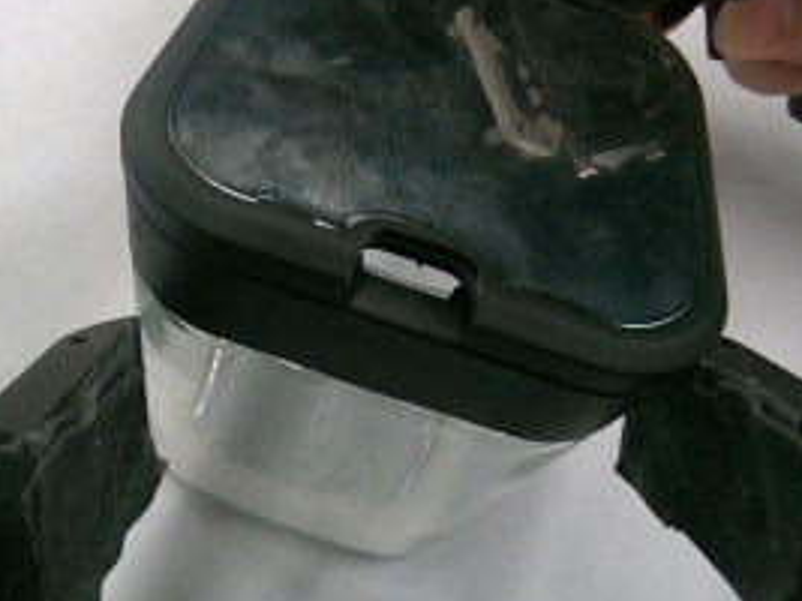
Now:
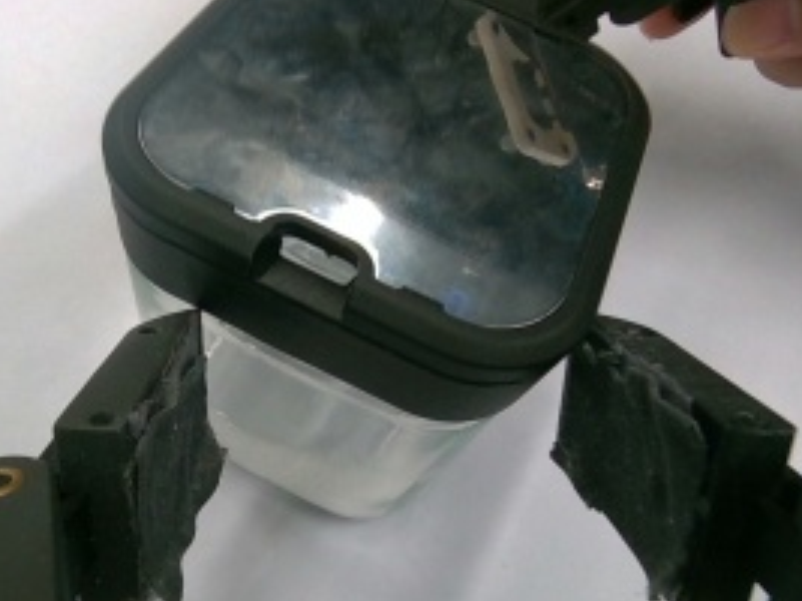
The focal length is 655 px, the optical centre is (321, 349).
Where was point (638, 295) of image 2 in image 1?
hidden
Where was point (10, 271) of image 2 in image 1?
out of view
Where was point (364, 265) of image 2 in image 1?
moved
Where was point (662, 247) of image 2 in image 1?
hidden
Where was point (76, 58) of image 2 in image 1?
[27, 62]
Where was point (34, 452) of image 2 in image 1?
out of view
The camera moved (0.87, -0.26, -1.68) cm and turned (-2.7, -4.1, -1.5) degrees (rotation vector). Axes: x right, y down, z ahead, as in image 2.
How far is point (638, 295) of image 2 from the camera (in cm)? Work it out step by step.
In image 1: hidden, so can't triangulate
Estimated depth ≈ 20.3 cm
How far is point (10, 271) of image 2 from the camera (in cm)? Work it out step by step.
In image 1: out of view, so can't triangulate
Estimated depth ≈ 17.6 cm
